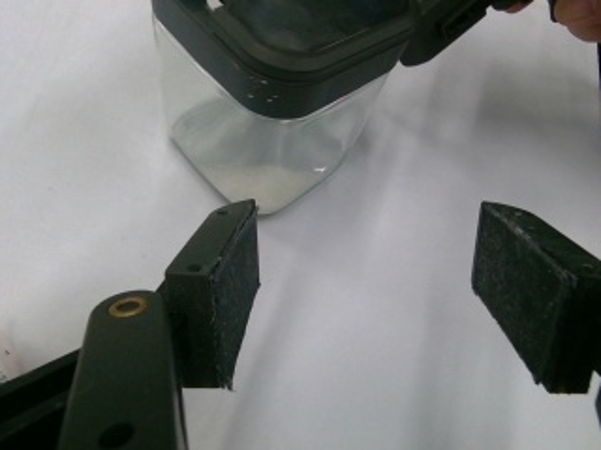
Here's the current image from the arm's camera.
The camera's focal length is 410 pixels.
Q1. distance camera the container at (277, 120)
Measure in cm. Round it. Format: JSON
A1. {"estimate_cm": 13}

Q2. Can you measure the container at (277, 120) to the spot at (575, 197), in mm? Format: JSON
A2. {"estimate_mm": 199}

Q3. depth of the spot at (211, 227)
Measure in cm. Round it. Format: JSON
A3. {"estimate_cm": 9}

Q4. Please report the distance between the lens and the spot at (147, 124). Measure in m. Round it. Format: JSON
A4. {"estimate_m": 0.20}

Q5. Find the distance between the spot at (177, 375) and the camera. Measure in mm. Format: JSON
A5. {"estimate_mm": 58}

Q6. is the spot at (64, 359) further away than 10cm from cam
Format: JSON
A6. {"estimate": false}

